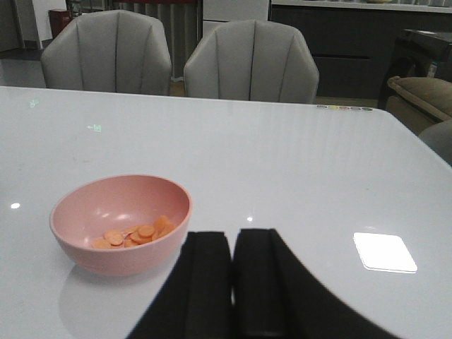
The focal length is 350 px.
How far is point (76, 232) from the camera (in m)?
0.361
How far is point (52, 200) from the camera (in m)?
0.458
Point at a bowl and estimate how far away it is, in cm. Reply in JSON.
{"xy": [120, 201], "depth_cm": 40.9}
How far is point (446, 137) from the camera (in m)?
0.682
